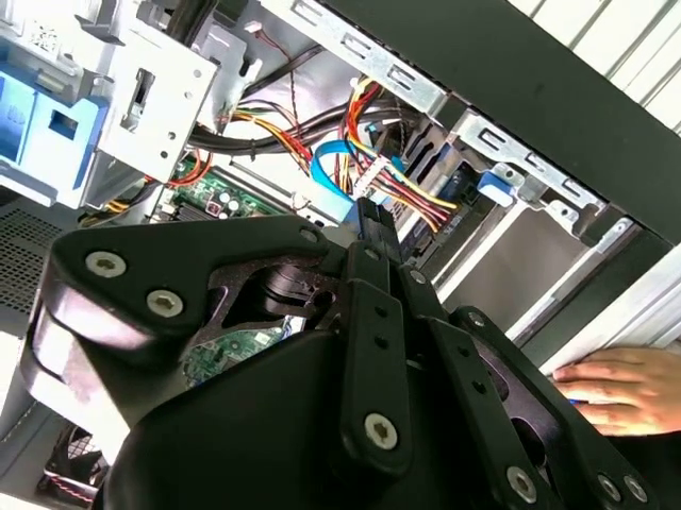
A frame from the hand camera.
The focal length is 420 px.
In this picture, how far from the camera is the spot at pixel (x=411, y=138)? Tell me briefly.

In camera coordinates, the spot at pixel (x=411, y=138) has a depth of 30.5 centimetres.

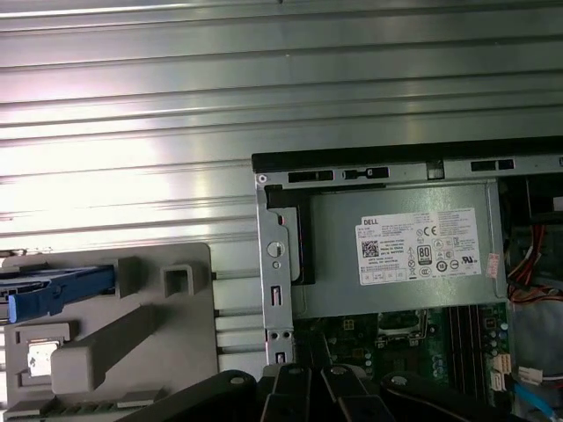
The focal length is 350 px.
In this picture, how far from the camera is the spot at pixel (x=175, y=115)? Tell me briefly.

In camera coordinates, the spot at pixel (x=175, y=115) has a depth of 37.7 centimetres.

